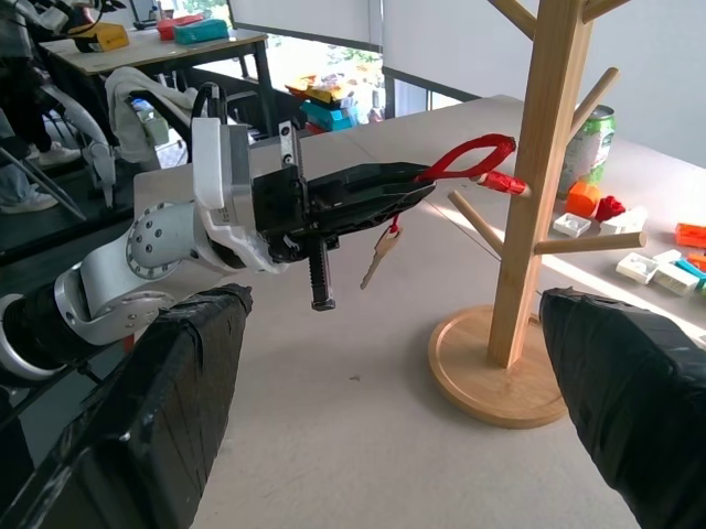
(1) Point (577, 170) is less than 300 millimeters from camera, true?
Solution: No
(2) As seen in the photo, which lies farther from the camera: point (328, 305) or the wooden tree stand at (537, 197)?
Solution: Point (328, 305)
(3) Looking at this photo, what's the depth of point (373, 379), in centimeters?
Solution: 38.1 centimeters
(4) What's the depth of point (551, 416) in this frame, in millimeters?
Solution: 326 millimeters
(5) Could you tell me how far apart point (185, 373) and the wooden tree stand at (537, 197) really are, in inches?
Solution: 10.1 inches
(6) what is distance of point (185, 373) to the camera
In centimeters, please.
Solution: 6.7 centimeters
